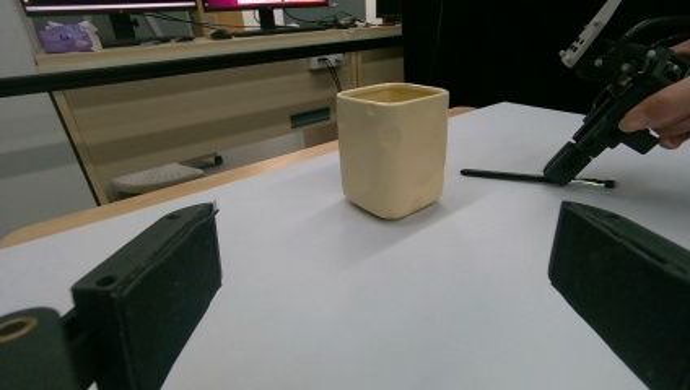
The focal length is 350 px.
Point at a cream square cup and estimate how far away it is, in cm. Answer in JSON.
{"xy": [394, 112], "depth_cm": 27.5}
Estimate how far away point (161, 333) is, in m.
0.067
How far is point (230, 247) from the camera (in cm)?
30.7
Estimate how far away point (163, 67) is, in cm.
97.5
